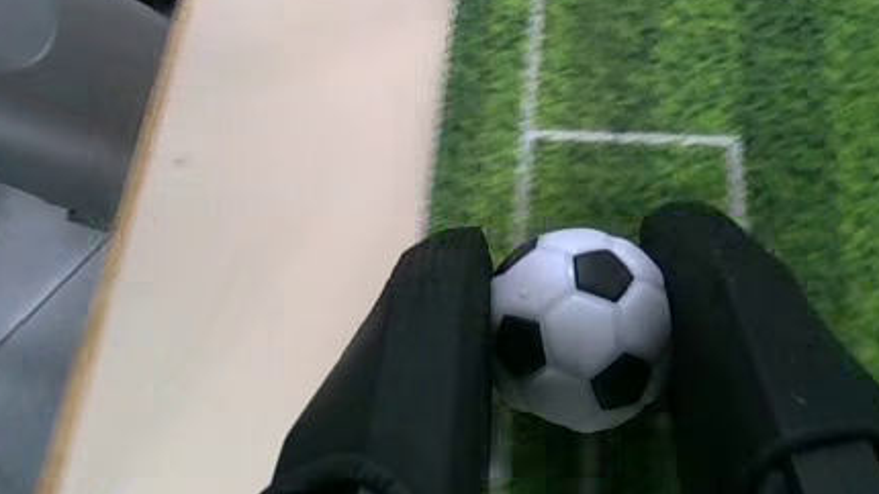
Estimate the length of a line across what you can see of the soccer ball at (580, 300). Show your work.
Actual span ~ 2.1 cm
Endpoints: (580, 229), (580, 431)
Apparent span = 431 - 229 = 202 px
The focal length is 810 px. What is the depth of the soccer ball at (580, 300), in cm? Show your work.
Depth = focal length * actual span / apparent span = 810 * 2.1 / 202 = 8.4 cm
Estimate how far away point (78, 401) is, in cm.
10.6
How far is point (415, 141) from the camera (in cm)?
12.0
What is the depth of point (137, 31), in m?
0.342
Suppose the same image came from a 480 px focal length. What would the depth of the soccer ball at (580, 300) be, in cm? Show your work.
Depth = focal length * actual span / apparent span = 480 * 2.1 / 202 = 5.0 cm
